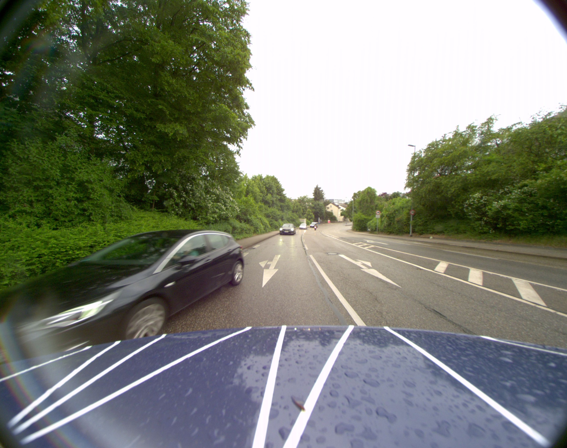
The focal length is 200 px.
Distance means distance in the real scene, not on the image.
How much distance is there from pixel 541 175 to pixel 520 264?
6932 millimetres

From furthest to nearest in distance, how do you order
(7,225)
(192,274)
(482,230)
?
(482,230) → (7,225) → (192,274)

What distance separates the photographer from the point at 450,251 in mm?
11988

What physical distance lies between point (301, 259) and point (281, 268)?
193cm

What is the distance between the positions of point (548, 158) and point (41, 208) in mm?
21810

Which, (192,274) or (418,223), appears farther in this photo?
(418,223)

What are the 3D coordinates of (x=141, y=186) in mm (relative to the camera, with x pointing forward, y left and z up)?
(11734, 8419, 2319)

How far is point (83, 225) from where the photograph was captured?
5.78 metres

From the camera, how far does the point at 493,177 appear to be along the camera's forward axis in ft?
43.2

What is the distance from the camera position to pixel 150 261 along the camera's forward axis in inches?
168

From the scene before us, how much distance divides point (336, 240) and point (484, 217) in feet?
35.8

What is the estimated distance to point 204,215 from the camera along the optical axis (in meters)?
11.8

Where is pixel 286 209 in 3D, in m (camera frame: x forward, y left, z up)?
(65.59, -0.58, 5.68)

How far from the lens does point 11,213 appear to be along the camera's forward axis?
4769 mm

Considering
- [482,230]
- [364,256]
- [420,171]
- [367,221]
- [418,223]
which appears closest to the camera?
[364,256]

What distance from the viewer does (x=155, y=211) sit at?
12.1 m

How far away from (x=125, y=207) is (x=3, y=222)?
9.50ft

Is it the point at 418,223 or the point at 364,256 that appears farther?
the point at 418,223

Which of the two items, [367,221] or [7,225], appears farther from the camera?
[367,221]

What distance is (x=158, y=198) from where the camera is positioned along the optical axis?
1205cm

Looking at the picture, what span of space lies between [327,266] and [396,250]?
23.7ft

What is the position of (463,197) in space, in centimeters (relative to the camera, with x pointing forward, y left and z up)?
(1557, -1399, 224)

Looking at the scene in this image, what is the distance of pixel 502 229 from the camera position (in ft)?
47.7
